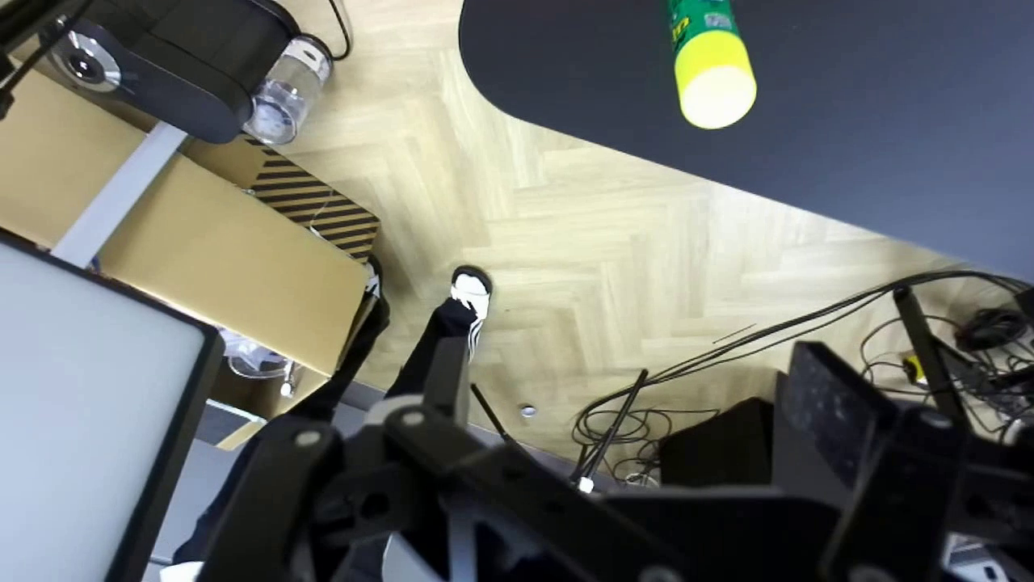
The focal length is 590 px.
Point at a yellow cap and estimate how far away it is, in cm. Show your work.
Location: (712, 77)
Endpoints: (677, 86), (751, 72)
Span in pixels = sqrt((751 - 677)^2 + (86 - 72)^2) = 75 px
True span ≈ 2.9 cm
Depth = focal length * true span / span in pixels = 590 * 2.9 / 75 = 22.8 cm
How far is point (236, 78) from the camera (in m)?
0.999
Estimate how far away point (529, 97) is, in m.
0.379
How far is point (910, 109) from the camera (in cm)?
36.4
